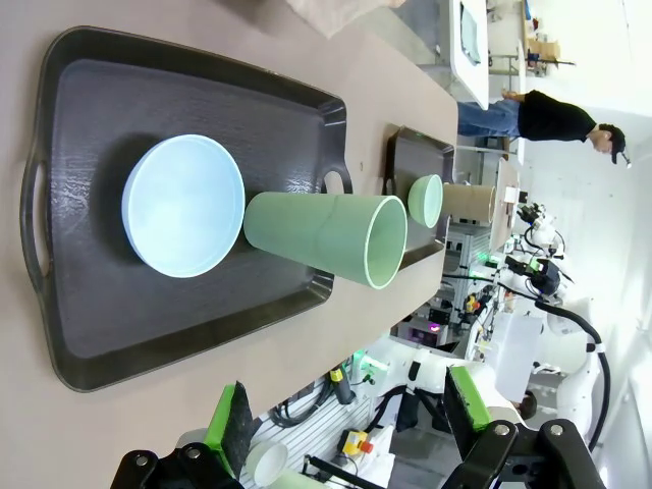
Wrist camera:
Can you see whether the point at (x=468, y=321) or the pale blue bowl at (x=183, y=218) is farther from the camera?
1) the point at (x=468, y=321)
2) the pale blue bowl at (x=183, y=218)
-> 1) the point at (x=468, y=321)
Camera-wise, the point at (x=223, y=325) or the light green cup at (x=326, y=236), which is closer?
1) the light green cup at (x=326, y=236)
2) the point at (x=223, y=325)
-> 1) the light green cup at (x=326, y=236)
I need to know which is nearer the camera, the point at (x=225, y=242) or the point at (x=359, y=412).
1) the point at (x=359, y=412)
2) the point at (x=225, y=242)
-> 2) the point at (x=225, y=242)
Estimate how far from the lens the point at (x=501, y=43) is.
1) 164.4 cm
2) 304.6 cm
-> 2) 304.6 cm
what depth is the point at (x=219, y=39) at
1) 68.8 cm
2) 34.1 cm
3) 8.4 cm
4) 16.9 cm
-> 2) 34.1 cm
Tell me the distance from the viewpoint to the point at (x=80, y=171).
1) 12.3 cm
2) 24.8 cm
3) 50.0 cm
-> 2) 24.8 cm
